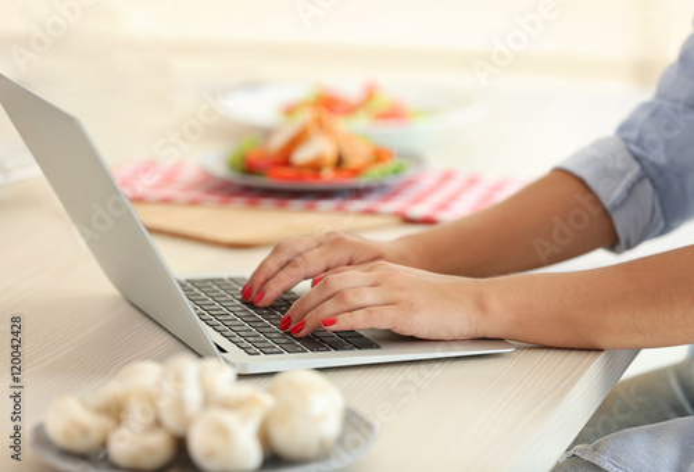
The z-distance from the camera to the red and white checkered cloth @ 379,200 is 1.46 metres.
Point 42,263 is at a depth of 1.24 metres.
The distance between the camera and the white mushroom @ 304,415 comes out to 0.84 metres.
